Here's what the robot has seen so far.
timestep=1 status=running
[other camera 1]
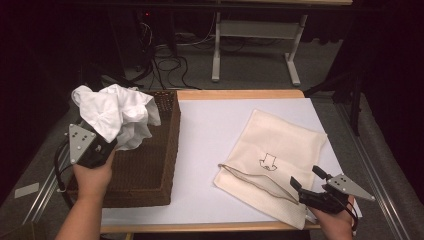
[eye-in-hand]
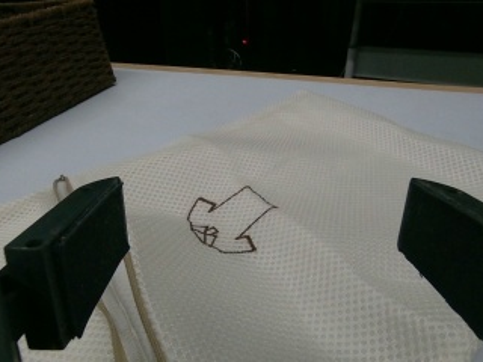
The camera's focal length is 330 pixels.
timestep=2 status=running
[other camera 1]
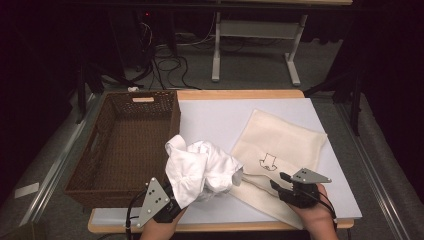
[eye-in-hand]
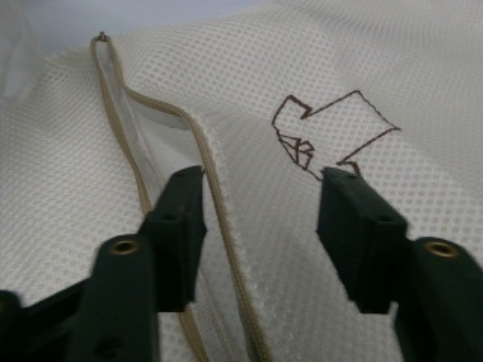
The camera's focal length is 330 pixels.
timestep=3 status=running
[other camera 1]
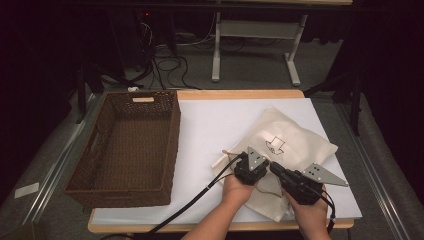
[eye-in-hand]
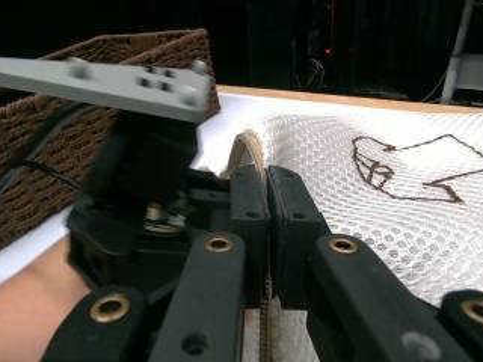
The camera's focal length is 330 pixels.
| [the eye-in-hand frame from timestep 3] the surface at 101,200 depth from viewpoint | 0.128m |
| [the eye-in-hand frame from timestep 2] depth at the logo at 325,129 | 0.172m |
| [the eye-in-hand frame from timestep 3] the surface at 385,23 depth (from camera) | 1.747m |
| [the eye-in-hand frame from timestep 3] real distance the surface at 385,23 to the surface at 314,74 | 0.436m |
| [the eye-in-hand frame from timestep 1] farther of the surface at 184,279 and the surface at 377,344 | the surface at 184,279 |
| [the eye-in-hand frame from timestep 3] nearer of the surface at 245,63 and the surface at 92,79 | the surface at 92,79 |
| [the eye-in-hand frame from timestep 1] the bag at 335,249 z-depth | 0.203m |
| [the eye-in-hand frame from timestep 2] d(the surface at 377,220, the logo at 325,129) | 0.107m |
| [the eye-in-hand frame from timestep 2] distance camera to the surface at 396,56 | 0.207m |
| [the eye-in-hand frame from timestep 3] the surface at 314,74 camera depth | 1.918m |
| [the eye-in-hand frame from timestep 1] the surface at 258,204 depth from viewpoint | 0.243m |
